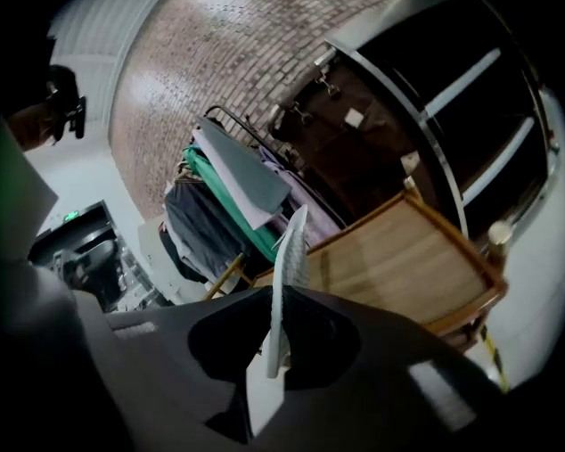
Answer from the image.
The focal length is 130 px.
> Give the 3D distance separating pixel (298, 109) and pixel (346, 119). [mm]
Roughly 127 millimetres
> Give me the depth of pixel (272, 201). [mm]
Roughly 419 millimetres
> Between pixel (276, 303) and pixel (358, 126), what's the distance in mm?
Roughly 382 millimetres
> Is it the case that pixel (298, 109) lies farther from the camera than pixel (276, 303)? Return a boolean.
True
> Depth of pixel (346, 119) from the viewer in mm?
Roughly 253 millimetres
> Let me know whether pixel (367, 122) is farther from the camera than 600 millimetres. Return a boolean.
False
